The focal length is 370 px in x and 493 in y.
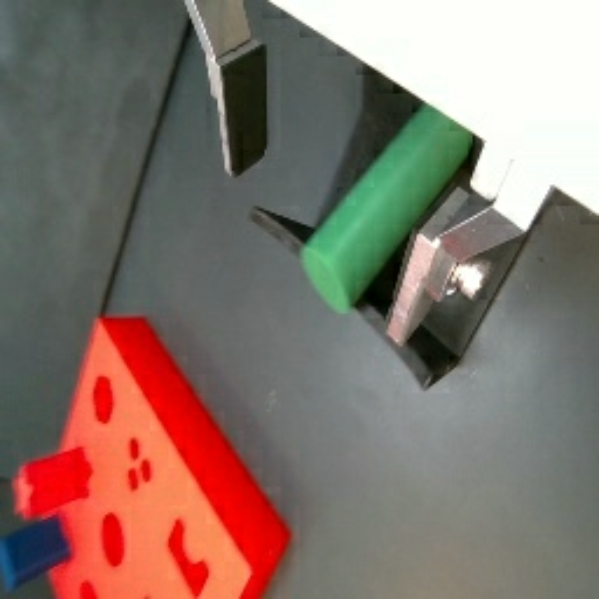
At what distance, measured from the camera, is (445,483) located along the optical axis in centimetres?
22.3

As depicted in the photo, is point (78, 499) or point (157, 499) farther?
point (78, 499)

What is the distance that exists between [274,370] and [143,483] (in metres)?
0.13

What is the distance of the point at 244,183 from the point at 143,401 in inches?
6.40

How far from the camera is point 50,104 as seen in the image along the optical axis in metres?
0.35

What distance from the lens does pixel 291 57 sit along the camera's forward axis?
11.40 inches

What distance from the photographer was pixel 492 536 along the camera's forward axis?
0.21 m

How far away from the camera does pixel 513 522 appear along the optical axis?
0.20 m

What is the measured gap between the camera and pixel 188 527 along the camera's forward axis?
10.88 inches

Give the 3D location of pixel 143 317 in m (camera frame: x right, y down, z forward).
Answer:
(-0.158, 0.012, 0.388)

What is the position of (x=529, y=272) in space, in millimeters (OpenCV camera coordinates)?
(131, -12, 200)

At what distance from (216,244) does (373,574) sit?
23.3 cm

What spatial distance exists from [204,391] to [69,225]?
0.680ft

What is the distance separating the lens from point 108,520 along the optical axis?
345mm

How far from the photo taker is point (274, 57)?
29.8 cm

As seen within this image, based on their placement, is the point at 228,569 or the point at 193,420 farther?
the point at 193,420

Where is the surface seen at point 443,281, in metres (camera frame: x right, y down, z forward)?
(0.047, -0.005, 0.114)

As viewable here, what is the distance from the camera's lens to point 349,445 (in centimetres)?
25.8

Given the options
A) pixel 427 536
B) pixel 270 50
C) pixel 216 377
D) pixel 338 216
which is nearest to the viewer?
pixel 338 216

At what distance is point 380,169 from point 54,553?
0.41 meters

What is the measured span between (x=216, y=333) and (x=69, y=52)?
24.2cm

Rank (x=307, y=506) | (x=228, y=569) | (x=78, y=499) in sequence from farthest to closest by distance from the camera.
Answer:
(x=78, y=499) → (x=307, y=506) → (x=228, y=569)

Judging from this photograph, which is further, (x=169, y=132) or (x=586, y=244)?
(x=169, y=132)
